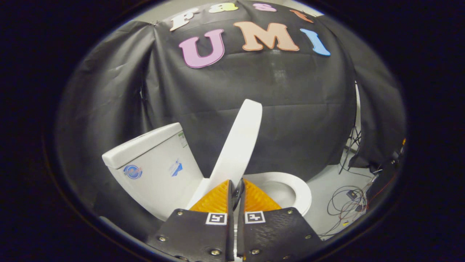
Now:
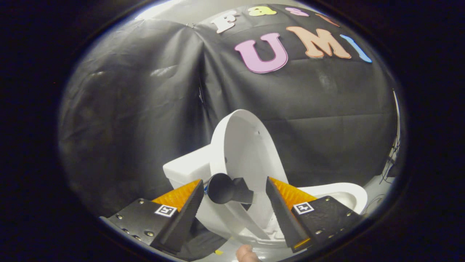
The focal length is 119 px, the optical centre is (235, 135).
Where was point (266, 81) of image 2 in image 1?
[200, 75]
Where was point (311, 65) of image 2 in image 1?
[247, 58]
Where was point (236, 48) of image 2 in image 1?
[180, 45]
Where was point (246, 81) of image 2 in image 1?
[182, 76]
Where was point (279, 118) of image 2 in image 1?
[209, 110]
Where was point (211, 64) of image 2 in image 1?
[155, 61]
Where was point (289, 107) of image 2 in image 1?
[219, 99]
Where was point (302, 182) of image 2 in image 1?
hidden
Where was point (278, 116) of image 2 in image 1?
[208, 109]
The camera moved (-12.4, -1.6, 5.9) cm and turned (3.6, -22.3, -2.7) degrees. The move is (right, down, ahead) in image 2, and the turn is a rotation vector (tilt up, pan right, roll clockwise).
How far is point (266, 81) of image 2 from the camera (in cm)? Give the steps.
In image 1: (200, 75)
Lens distortion: too large to triangulate
Depth ≈ 61.0 cm
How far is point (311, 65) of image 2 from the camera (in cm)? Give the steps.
In image 1: (247, 58)
Lens distortion: too large to triangulate
Depth ≈ 44.3 cm
